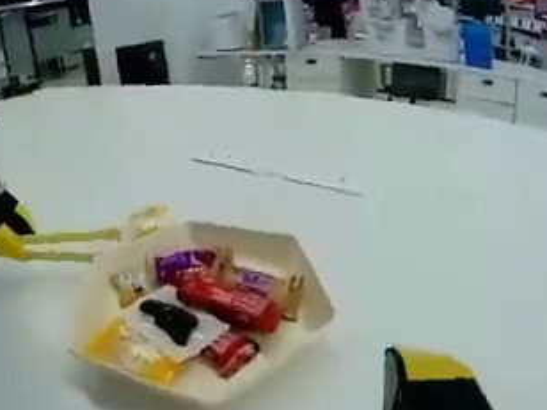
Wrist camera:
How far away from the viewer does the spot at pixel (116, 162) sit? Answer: 0.644 metres, roughly.
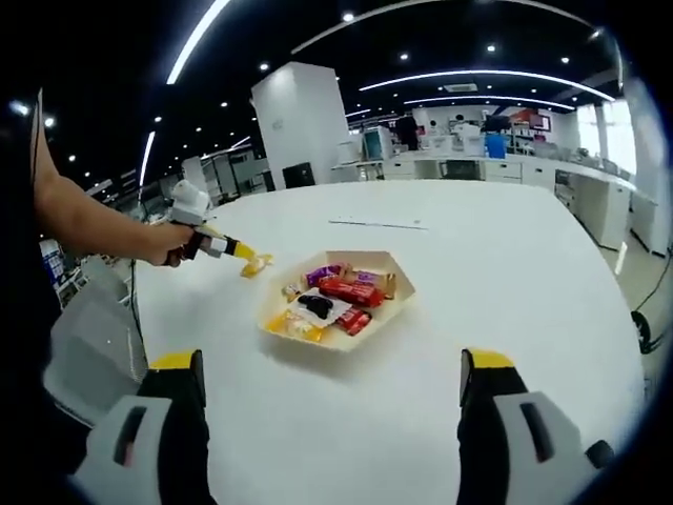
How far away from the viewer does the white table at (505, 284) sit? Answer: 0.249 metres, roughly.
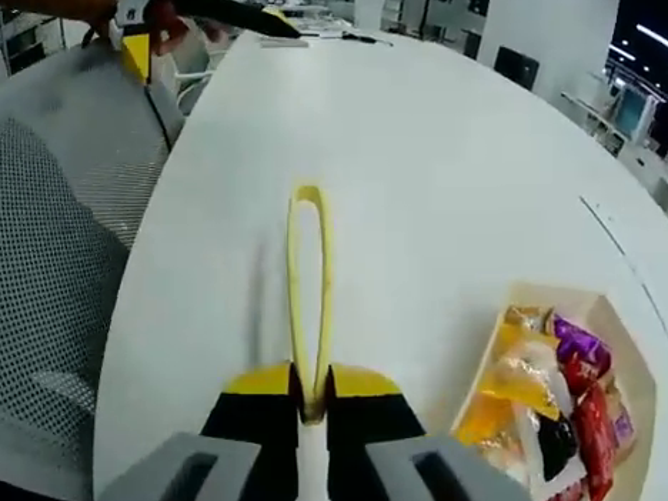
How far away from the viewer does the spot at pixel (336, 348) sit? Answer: 0.169 metres, roughly.
